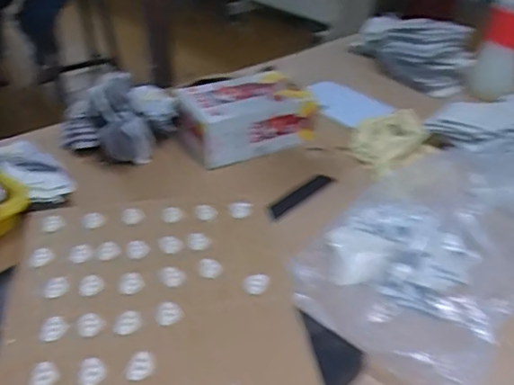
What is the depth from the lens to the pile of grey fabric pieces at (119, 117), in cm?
71.5
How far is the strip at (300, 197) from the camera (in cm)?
64.1
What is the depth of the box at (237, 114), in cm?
71.8
